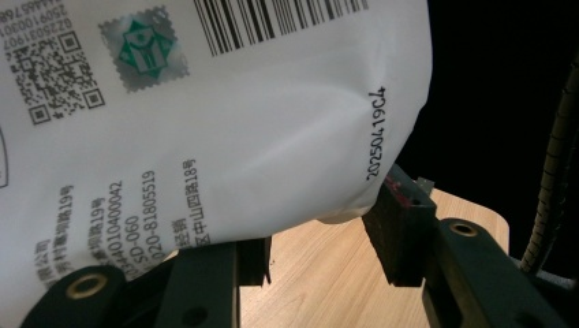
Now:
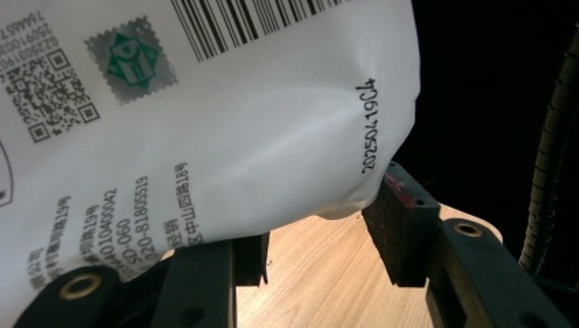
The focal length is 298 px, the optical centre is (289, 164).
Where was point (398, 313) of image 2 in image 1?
[405, 301]
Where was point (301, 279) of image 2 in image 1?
[308, 267]
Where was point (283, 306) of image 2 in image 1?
[290, 294]
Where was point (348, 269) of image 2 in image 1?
[355, 258]
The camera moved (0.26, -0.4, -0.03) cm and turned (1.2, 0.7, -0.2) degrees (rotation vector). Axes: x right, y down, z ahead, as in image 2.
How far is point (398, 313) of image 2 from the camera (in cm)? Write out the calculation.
Match in image 1: (405, 301)
Lens distortion: small
Without the rotation = (405, 301) rotated by (-1.2, -0.7, 0.2) degrees = (401, 308)
Disparity in y = 308 - 313 = -5 px, too small to triangulate
Depth ≈ 22.6 cm
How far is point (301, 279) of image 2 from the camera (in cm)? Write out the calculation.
Match in image 1: (308, 267)
Lens distortion: small
Without the rotation = (308, 267) rotated by (-1.2, -0.7, 0.2) degrees = (304, 274)
Disparity in y = 274 - 279 = -5 px, too small to triangulate
Depth ≈ 24.6 cm
